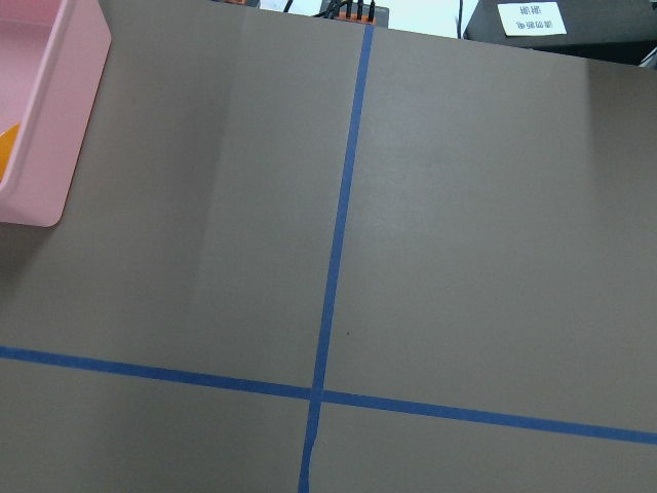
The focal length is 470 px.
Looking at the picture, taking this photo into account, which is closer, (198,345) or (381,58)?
(198,345)

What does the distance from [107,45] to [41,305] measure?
27.3 centimetres

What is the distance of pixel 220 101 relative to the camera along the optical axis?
0.496 meters

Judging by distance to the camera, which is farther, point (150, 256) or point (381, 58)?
point (381, 58)

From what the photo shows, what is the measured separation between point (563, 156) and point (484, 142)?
3.39 inches

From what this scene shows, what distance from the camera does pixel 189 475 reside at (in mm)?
395

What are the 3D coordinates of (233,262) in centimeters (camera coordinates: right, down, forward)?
(-9.1, 1.7, 44.8)

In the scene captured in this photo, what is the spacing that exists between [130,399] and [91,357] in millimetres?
51

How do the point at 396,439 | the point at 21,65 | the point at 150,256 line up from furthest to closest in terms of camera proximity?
1. the point at 21,65
2. the point at 150,256
3. the point at 396,439

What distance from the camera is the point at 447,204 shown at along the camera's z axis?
48.0 centimetres

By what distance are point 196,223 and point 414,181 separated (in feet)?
0.724

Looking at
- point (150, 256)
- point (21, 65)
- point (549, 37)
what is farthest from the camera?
point (549, 37)

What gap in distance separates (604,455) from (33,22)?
0.712 m

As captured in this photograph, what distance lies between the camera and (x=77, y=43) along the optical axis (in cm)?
43.0

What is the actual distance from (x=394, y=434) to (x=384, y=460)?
0.90 inches

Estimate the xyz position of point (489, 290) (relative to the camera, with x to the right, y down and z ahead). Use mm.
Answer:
(154, 44, 458)

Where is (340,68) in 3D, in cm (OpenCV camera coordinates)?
(1.1, -19.2, 51.7)

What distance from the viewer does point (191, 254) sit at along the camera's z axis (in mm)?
448

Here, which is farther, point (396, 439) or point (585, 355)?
point (585, 355)

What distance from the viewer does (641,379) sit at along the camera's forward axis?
44.3 centimetres

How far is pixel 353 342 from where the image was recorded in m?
0.435

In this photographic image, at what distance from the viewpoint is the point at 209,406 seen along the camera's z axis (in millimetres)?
411

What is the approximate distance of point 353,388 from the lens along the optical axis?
16.69 inches
